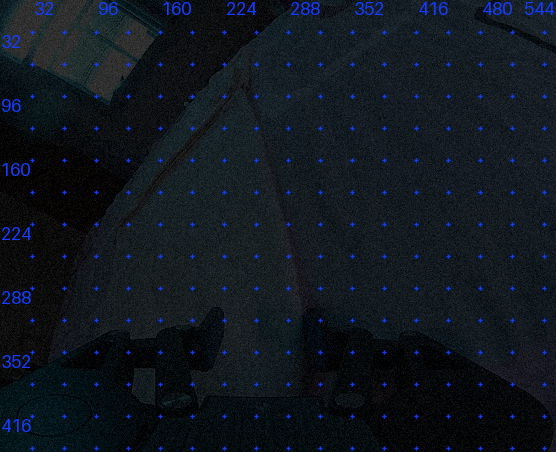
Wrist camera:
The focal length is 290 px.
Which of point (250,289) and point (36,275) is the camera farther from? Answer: Point (36,275).
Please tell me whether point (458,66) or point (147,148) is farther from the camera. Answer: Point (147,148).
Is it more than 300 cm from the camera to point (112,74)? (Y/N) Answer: N.
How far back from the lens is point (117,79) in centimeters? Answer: Approximately 181 cm.
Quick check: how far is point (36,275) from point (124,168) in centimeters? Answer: Approximately 121 cm.
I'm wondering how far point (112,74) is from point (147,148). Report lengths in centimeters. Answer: Approximately 68 cm.
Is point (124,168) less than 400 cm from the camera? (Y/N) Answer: Y.
